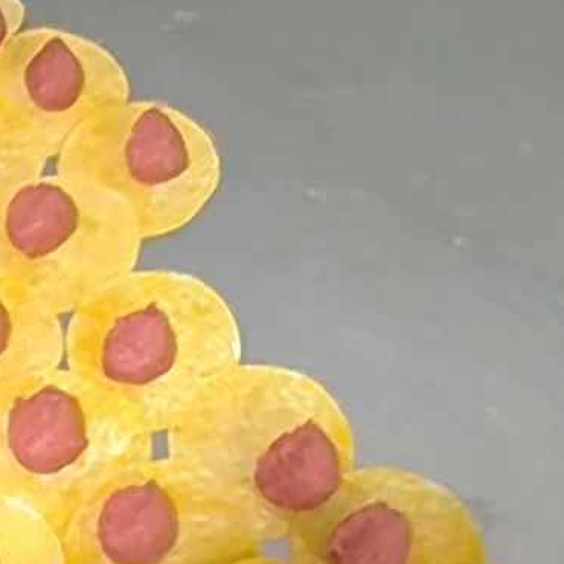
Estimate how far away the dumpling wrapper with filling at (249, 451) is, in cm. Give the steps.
Opposite edges: (207, 385), (330, 497)
Real size ≈ 7.6 cm
Size in pixels = √((330 − 207)² + (497 − 385)²) = 166 px
Focal length ≈ 1120 px
Distance from the camera = focal length × real size / size in pixels = 1120 × 7.6 / 166 = 51.3 cm
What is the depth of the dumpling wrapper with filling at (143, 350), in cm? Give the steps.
Opposite edges: (99, 384), (209, 286)
Real size ≈ 7.1 cm
Size in pixels = √((209 − 99)² + (384 − 286)²) = 147 px
Distance from the camera = focal length × real size / size in pixels = 1120 × 7.1 / 147 = 54.1 cm
